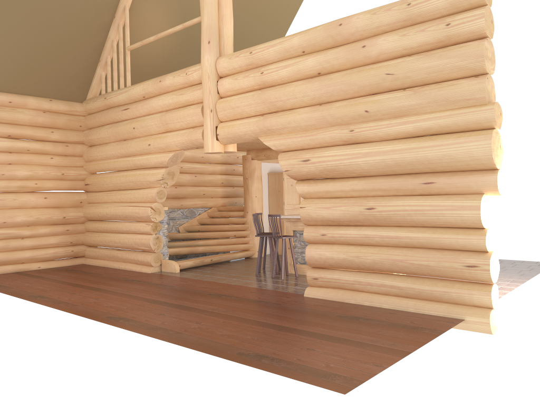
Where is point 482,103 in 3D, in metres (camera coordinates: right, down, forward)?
(2.74, -1.28, 6.05)

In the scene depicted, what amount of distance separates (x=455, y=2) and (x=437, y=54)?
0.69m

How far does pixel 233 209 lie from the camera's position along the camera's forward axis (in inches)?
542

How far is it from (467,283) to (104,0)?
10331 mm

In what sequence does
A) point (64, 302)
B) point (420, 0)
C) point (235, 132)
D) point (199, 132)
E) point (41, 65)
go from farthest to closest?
1. point (41, 65)
2. point (199, 132)
3. point (235, 132)
4. point (64, 302)
5. point (420, 0)

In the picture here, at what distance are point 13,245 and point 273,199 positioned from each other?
6.89 metres

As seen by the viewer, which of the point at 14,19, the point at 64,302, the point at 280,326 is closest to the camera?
the point at 280,326

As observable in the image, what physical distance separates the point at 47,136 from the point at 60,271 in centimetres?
349

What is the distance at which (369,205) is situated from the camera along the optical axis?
7.04m

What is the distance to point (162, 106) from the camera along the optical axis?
10.5 metres

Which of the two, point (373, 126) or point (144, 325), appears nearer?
point (144, 325)

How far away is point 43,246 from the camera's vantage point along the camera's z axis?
12.0m

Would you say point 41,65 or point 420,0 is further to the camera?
point 41,65

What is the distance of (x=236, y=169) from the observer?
575 inches

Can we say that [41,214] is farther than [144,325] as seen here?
Yes

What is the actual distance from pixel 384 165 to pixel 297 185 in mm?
1723

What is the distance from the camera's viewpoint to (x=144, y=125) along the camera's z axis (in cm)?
1084

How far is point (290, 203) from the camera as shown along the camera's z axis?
1381 cm

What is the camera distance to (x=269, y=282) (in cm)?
913

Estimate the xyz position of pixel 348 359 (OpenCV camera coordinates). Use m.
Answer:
(0.79, 1.58, 4.71)

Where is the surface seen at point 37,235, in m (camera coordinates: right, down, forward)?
(-5.91, 0.85, 11.89)

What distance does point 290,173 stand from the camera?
8016 mm

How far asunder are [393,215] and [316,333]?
7.16 feet
